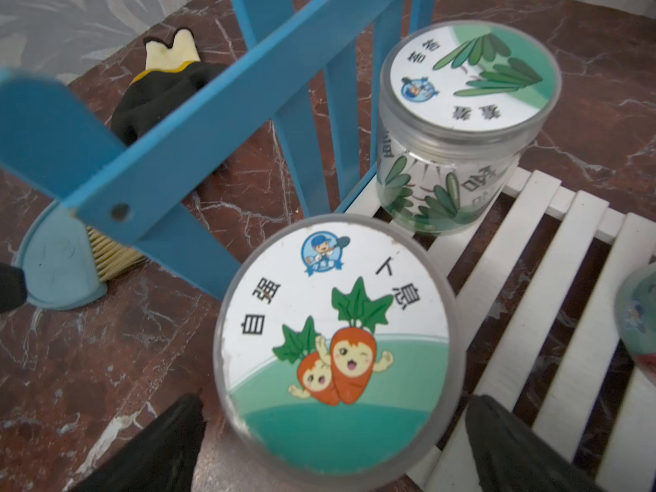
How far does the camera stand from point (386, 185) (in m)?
0.184

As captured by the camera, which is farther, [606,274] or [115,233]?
[606,274]

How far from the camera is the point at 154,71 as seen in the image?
1.073 ft

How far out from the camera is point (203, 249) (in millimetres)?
124

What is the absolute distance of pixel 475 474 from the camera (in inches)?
5.39

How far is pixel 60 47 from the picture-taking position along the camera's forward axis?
0.403 metres

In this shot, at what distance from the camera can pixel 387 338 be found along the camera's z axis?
0.089m

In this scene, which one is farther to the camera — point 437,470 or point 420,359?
point 437,470

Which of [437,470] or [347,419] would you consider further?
[437,470]

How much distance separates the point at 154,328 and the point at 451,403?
21.4 cm

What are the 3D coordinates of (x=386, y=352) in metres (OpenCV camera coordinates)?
(0.019, 0.032, 0.087)

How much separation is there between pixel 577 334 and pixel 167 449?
0.206m

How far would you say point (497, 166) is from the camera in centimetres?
13.9

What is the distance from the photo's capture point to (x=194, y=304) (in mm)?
218

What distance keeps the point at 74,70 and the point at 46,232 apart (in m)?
0.308

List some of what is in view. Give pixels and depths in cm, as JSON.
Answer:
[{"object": "blue-backed brush", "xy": [60, 263], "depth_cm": 24.5}]

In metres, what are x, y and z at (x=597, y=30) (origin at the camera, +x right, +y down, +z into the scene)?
(0.289, -0.214, 0.290)

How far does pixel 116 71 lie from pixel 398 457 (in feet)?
1.648
